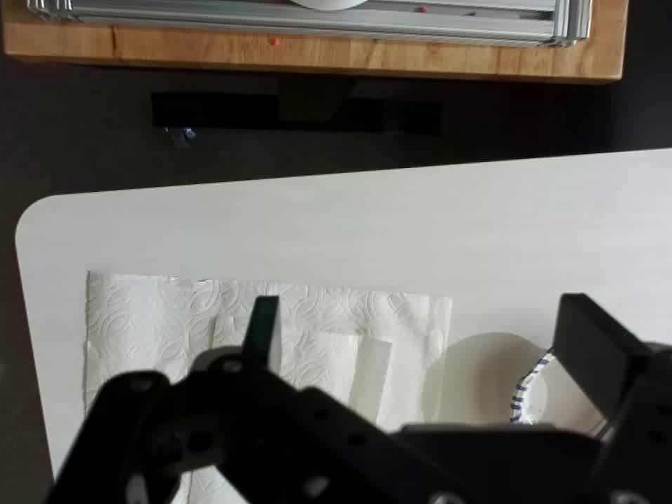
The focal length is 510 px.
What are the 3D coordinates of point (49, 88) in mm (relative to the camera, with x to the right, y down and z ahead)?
(-688, -392, 1219)

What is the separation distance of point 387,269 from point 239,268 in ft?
0.48

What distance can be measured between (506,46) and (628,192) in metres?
0.20

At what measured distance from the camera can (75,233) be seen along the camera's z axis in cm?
48.3

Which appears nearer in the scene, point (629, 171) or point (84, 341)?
point (84, 341)

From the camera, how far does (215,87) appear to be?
1.24m

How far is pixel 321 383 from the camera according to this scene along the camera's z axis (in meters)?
0.52

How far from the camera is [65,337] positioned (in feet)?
1.61

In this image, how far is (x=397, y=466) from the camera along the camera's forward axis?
0.08m

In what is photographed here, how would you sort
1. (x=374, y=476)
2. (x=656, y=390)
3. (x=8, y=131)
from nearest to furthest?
(x=374, y=476)
(x=656, y=390)
(x=8, y=131)

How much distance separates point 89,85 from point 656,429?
1.38 m

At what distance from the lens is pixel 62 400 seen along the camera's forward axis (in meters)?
0.50

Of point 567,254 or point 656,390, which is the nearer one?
point 656,390

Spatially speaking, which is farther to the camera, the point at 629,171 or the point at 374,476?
the point at 629,171

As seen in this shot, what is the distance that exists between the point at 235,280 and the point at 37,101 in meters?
1.02

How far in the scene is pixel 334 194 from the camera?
19.85 inches

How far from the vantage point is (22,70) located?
3.969ft

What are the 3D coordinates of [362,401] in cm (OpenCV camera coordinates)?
(2.7, 15.4, 52.6)

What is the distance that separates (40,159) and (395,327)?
110.0 centimetres

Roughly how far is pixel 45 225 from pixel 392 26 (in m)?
0.38

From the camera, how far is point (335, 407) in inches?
3.69

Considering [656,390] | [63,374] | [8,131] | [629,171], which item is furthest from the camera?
[8,131]

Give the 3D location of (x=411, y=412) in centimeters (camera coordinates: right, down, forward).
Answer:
(7.9, 16.8, 53.6)
